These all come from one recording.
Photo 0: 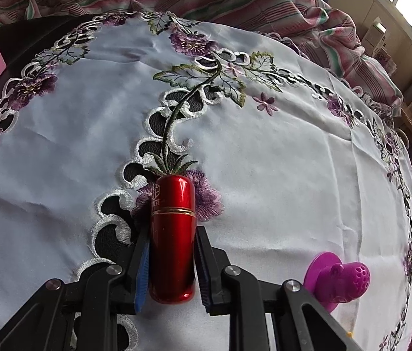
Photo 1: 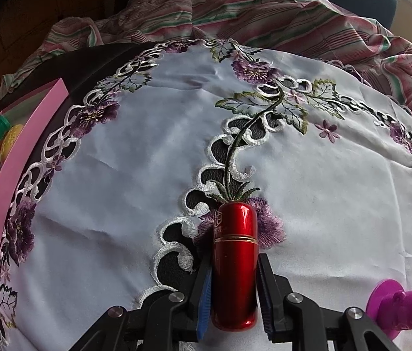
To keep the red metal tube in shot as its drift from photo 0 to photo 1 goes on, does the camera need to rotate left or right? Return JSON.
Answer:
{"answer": "right"}
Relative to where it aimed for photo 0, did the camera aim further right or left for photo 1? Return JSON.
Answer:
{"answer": "left"}
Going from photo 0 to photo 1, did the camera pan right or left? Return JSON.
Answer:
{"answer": "left"}
